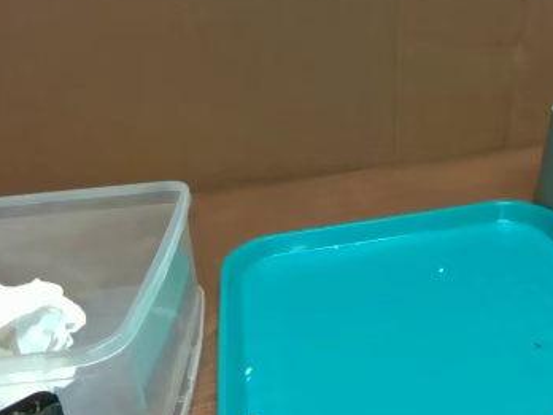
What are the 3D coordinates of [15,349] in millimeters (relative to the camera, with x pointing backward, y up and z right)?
(-326, -88, -161)

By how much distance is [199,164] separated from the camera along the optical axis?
2.021ft

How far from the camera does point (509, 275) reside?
39.1cm

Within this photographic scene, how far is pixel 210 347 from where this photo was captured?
0.369 metres

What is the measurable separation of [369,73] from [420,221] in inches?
7.66

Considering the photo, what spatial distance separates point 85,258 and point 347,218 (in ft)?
0.815

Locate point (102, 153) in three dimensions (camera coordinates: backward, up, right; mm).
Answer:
(-605, 60, -196)

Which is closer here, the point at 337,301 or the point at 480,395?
the point at 480,395

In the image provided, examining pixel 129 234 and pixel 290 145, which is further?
pixel 290 145

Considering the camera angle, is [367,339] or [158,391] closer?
[158,391]

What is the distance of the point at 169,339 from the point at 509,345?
0.216m

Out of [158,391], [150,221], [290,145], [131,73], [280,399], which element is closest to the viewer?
[158,391]

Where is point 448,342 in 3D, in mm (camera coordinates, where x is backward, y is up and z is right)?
(-334, -90, 116)

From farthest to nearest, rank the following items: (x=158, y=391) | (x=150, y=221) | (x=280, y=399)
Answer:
(x=150, y=221), (x=280, y=399), (x=158, y=391)

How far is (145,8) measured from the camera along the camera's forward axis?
0.539m

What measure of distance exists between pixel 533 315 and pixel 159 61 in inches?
17.18

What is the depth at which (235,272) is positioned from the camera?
441 millimetres

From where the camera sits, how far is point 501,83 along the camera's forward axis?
1.932ft

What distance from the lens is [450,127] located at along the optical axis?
0.610m

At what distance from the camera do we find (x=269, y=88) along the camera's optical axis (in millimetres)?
580

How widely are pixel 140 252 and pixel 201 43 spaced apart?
0.852 ft

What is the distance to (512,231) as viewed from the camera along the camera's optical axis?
0.450 metres

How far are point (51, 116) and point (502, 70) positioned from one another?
1.661 ft
